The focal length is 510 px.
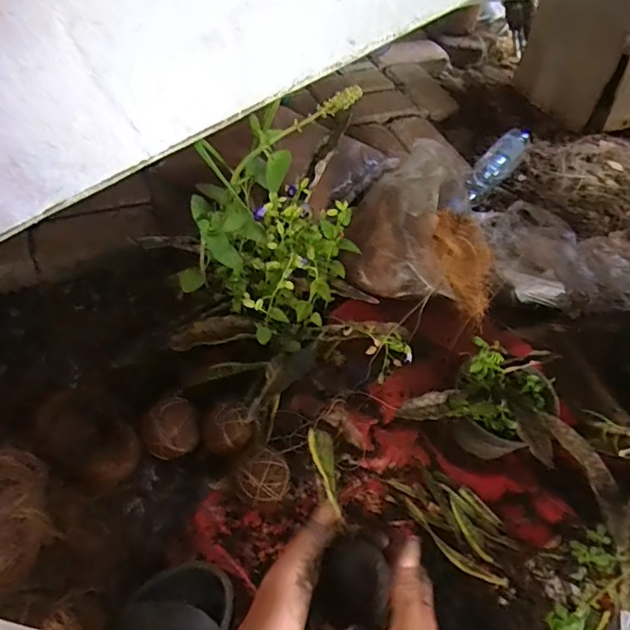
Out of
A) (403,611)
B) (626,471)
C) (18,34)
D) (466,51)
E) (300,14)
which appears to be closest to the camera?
(403,611)

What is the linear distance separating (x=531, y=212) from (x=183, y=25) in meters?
0.750

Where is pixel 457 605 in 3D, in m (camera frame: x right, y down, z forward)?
(0.164, 0.335, 0.594)

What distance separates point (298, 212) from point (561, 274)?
1.789 feet

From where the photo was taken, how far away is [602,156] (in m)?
1.196

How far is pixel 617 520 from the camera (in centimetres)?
61.2

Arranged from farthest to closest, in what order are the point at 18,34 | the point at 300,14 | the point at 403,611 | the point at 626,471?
1. the point at 626,471
2. the point at 300,14
3. the point at 18,34
4. the point at 403,611

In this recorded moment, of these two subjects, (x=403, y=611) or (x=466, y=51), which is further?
(x=466, y=51)

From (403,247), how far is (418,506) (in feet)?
1.142

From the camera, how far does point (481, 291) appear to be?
2.462 ft

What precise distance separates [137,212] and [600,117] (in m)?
1.080

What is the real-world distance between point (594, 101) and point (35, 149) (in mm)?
1201

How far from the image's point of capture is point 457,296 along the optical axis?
0.733 metres

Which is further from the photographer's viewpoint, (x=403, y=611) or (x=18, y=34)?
(x=18, y=34)

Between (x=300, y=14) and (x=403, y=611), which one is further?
(x=300, y=14)

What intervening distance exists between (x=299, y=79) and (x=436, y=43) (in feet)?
3.371

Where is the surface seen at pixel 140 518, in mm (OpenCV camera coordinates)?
(-212, 247, 626)

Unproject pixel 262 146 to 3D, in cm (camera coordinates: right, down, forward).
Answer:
(-5.6, -18.1, 55.5)

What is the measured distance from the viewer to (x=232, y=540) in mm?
645

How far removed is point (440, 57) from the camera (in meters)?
1.381

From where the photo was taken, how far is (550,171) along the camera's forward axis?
3.749 feet

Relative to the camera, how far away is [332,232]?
2.022 ft

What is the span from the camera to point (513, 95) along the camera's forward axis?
1280mm
